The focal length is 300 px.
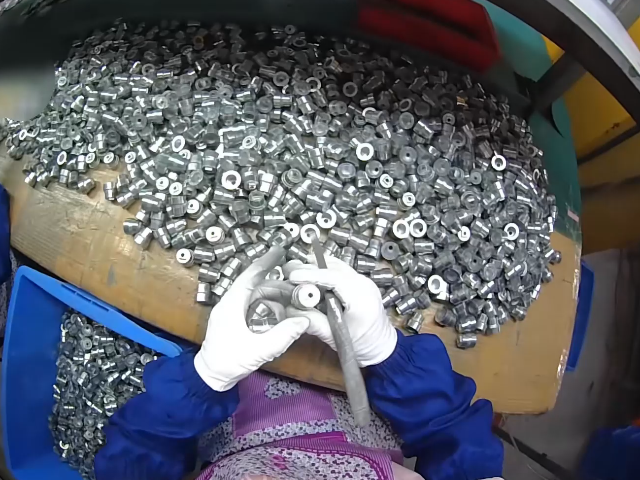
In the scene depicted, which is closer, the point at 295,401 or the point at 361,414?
the point at 361,414

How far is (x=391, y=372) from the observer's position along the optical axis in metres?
0.30

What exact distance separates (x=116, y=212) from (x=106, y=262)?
0.253 feet

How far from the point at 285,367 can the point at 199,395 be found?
129mm

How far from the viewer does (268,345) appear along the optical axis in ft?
0.82

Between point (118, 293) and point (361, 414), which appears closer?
point (361, 414)

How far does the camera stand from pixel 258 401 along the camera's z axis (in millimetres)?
399

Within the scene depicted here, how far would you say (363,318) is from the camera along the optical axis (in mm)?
275

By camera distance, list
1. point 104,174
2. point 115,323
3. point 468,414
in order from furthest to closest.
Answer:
point 104,174 > point 115,323 > point 468,414

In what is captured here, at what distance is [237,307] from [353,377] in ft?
0.40

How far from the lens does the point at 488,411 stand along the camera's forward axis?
0.28 metres

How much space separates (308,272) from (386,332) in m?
0.10

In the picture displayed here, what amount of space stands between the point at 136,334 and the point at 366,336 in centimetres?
29.6

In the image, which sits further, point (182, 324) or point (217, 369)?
point (182, 324)

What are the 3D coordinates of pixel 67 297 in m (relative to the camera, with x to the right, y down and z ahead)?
(-0.370, 0.088, 0.326)

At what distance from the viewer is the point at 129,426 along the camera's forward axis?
0.24 meters

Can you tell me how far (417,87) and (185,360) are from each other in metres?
0.49

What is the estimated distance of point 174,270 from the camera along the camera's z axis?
0.36m

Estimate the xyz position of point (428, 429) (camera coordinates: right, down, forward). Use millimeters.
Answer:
(137, 223, 291)

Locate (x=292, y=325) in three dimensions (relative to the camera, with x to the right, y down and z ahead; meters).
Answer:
(-0.023, 0.074, 0.253)

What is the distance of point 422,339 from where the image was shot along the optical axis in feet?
1.09

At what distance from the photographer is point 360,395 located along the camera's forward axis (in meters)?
0.25

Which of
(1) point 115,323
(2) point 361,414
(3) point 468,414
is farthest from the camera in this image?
(1) point 115,323
